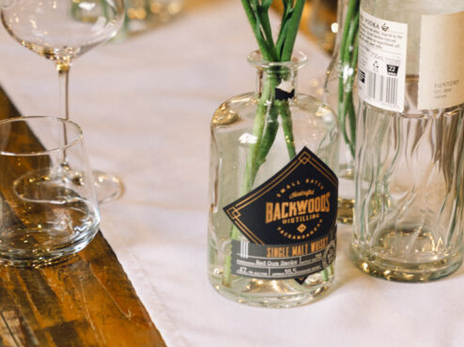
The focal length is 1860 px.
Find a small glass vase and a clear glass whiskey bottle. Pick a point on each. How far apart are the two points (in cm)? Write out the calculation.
Small glass vase: pixel (273, 192), depth: about 117.4 cm
Clear glass whiskey bottle: pixel (412, 103), depth: about 119.0 cm
Offset across the image: about 10.5 cm
Depth offset = 119.0 - 117.4 = 1.6 cm
Distance = sqrt(offset across the image^2 + depth offset^2) = sqrt(10.5^2 + 1.6^2) = 10.6 cm
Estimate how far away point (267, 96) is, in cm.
118.7
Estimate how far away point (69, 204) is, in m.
1.280
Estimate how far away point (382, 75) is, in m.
1.187
